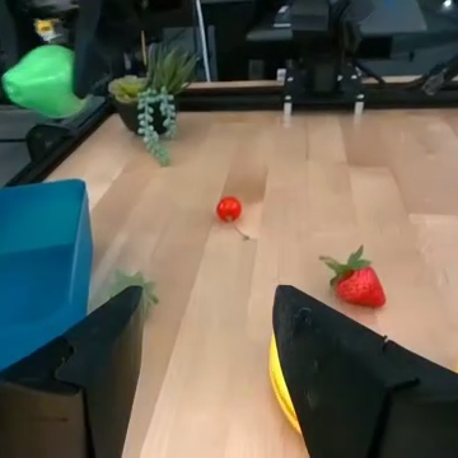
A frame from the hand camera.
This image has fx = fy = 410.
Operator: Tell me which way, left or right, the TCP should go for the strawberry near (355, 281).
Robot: Right
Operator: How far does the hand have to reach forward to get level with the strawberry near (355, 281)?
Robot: 0.173 m
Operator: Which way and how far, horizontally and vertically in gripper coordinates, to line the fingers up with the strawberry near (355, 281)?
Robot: 0.121 m right; 0.080 m down
